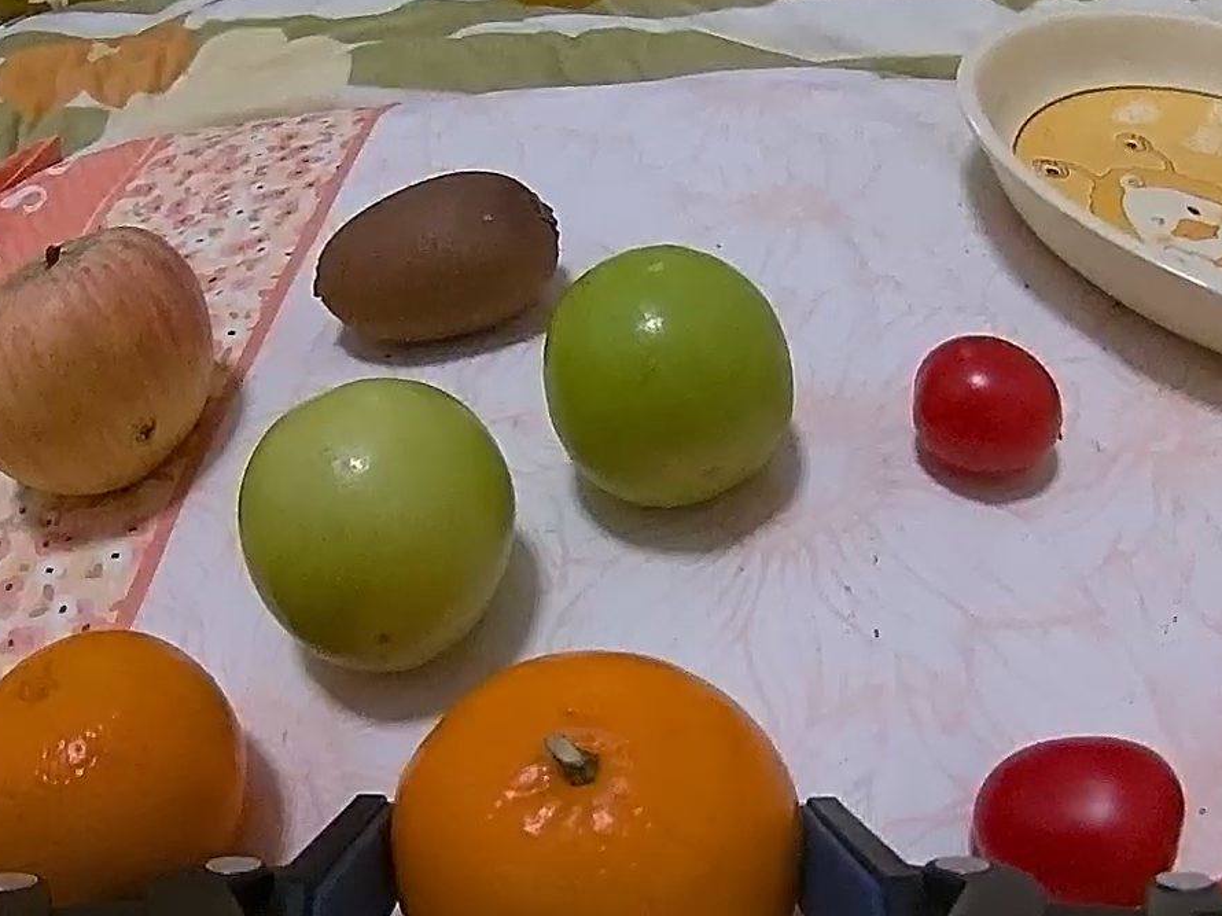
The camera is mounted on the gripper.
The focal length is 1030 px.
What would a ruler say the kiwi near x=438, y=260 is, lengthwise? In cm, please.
6.7
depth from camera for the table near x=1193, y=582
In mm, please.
191
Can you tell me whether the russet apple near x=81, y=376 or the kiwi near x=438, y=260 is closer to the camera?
russet apple
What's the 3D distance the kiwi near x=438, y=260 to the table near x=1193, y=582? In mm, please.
196
